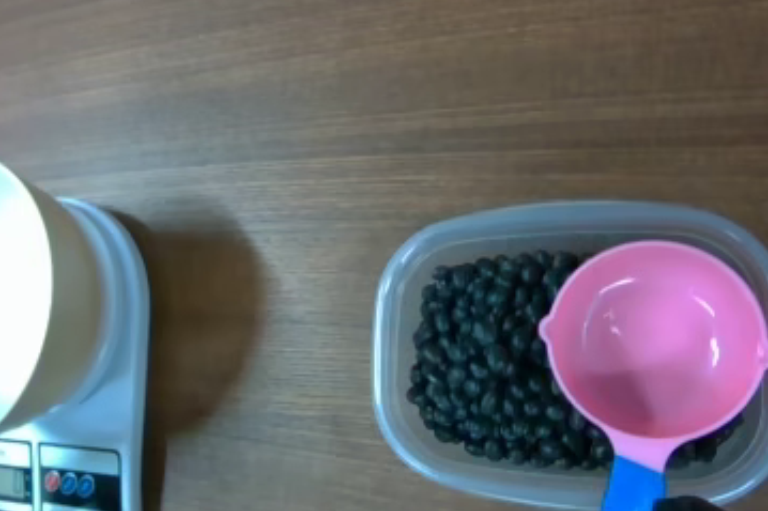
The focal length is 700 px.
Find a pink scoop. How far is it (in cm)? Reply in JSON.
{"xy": [651, 328], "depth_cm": 27.7}
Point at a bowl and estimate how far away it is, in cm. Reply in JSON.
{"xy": [576, 225], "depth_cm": 28.8}
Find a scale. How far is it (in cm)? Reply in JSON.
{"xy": [58, 467], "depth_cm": 43.5}
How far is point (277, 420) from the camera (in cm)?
40.4
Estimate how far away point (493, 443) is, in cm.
29.7
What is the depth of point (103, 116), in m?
0.491
